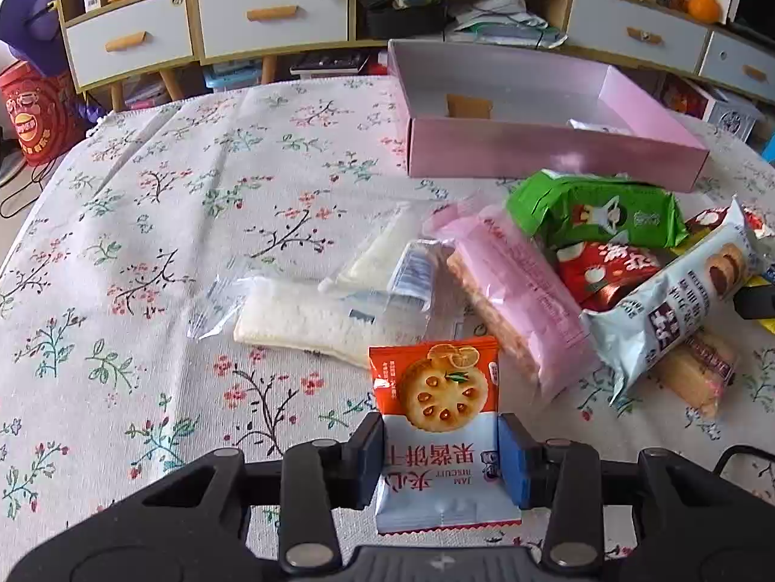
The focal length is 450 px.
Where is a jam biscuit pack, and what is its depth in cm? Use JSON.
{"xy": [438, 423], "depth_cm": 14.8}
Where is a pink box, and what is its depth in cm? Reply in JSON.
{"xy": [553, 157], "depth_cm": 30.1}
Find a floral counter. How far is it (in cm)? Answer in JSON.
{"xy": [143, 224], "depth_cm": 25.0}
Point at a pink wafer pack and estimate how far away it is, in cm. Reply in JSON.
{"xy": [517, 303], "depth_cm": 18.4}
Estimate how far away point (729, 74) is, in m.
1.059
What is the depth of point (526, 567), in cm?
5.8
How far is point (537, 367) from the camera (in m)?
0.181
